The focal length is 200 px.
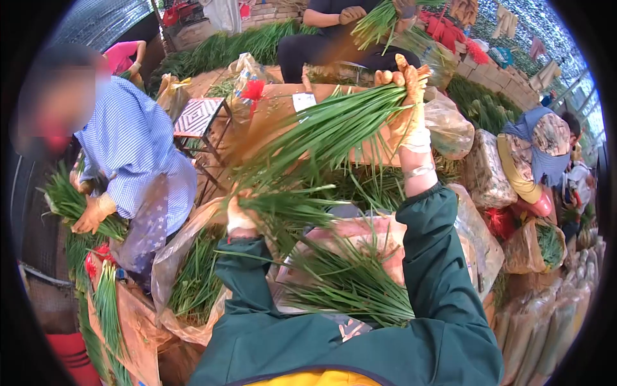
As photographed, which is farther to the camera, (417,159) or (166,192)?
(166,192)

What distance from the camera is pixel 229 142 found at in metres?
1.083

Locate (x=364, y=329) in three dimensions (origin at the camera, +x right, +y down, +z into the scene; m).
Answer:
(0.103, 0.261, 0.299)

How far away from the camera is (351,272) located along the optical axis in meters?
0.424

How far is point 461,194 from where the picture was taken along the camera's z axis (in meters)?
0.770

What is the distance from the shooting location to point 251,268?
35.6cm

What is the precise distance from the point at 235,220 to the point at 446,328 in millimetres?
421

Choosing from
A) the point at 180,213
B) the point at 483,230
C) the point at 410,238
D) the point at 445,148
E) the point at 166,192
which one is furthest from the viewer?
the point at 445,148

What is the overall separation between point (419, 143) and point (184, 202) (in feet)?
2.331

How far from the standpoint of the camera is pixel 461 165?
104.3cm

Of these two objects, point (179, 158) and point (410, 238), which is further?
point (179, 158)

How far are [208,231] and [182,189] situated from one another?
0.287 m

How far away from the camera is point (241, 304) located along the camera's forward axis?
1.064 ft

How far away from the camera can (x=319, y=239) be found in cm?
48.4

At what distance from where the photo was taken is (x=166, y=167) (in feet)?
1.741

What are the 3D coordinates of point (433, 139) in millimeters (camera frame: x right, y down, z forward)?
(705, -299, 948)

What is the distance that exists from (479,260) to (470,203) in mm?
284

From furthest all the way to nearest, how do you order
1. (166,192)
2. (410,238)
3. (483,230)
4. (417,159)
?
(483,230) → (166,192) → (410,238) → (417,159)

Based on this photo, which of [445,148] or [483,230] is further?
[445,148]

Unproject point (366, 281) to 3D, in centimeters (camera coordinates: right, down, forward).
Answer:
(13.0, 20.9, 41.4)

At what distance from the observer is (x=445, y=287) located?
0.214m

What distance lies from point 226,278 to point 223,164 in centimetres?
82.9

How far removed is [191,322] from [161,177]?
0.569 m
